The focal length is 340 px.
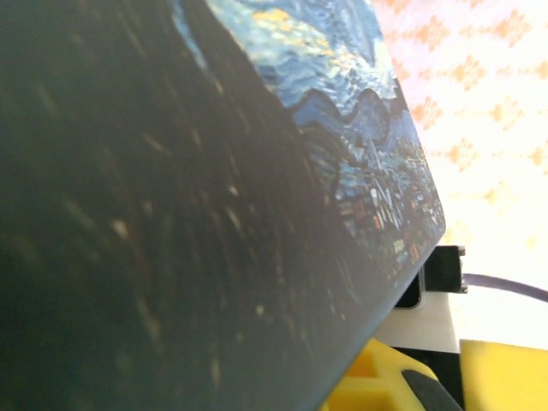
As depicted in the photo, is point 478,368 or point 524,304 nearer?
point 478,368

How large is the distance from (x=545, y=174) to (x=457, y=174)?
0.424ft

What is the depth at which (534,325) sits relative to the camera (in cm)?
52.2

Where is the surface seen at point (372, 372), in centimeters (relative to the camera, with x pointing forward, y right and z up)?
(6.2, 1.9, -3.1)

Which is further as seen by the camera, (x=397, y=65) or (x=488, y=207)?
(x=397, y=65)

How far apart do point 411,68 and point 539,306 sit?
1.455ft

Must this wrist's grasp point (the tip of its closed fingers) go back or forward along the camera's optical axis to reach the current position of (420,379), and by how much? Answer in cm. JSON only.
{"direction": "back", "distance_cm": 3.4}

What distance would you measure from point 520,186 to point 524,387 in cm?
61.2

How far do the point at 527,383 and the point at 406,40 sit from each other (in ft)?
2.188

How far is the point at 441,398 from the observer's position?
5.5cm

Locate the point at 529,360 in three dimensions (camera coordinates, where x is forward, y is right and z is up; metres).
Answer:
(0.067, 0.052, -0.031)

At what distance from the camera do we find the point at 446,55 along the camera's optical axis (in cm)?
58.7

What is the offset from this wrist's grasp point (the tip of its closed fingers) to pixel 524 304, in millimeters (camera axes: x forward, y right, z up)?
(432, 400, -120)

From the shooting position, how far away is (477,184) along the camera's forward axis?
568 millimetres

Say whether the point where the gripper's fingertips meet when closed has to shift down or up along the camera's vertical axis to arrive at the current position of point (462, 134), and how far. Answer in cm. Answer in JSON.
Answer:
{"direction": "up", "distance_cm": 15.9}

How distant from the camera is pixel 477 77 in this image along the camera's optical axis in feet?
1.878

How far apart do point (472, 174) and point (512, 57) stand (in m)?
0.204

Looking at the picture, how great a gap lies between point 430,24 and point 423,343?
633mm

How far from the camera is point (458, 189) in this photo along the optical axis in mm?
575

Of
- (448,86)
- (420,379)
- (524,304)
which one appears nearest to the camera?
(420,379)

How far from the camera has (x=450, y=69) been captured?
584 mm

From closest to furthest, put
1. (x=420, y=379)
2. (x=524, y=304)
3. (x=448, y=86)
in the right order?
(x=420, y=379)
(x=524, y=304)
(x=448, y=86)

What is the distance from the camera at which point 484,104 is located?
1.865 feet

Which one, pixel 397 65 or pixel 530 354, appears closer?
pixel 530 354

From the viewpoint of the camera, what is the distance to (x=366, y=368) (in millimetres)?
62

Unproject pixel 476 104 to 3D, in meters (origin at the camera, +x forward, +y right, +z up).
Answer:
(0.572, 0.354, 0.175)

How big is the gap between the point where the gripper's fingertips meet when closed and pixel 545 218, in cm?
63.0
